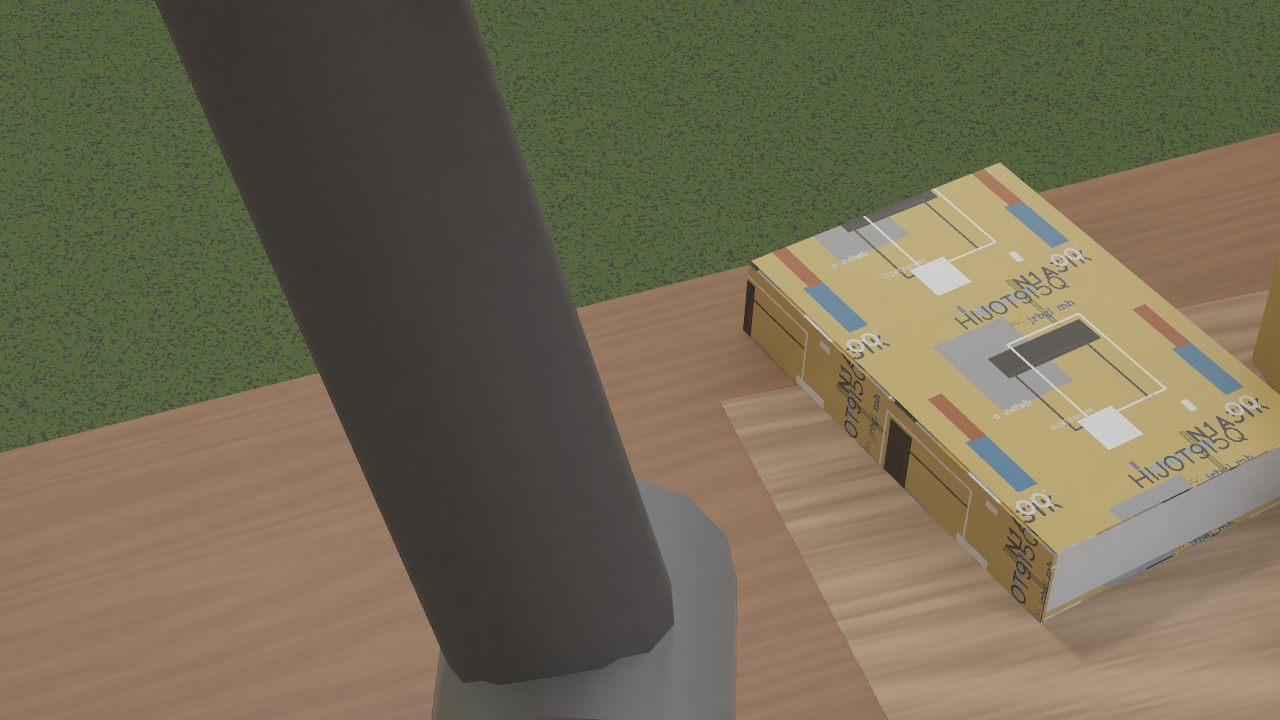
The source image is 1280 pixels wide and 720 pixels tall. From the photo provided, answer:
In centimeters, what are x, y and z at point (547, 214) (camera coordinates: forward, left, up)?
(256.7, 9.2, 14.5)

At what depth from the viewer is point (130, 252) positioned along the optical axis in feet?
8.192

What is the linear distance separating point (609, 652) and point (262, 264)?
72.18 inches

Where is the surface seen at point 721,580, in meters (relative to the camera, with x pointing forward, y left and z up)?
(0.759, -0.024, -0.065)

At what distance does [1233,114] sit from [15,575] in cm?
205.6

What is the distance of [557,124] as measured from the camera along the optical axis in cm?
268.0

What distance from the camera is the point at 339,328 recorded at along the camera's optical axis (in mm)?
623

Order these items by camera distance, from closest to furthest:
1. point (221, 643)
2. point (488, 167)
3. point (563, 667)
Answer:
point (488, 167)
point (563, 667)
point (221, 643)

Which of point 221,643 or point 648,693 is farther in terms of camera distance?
point 221,643

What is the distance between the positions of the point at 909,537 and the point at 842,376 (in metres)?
0.068

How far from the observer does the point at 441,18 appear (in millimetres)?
584

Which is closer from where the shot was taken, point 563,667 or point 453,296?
point 453,296

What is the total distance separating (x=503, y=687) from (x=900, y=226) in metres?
0.366

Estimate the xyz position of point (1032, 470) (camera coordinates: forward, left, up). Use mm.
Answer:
(911, -139, -39)

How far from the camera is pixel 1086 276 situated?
99.3cm

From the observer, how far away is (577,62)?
108.83 inches

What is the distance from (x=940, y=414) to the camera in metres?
0.931

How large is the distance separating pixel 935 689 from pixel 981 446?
9.3 cm

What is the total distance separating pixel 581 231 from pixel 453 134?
6.418 ft

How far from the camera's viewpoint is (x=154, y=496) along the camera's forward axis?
0.933 metres

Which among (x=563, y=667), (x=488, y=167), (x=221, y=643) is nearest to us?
(x=488, y=167)

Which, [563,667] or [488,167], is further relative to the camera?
[563,667]

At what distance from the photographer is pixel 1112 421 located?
36.68 inches
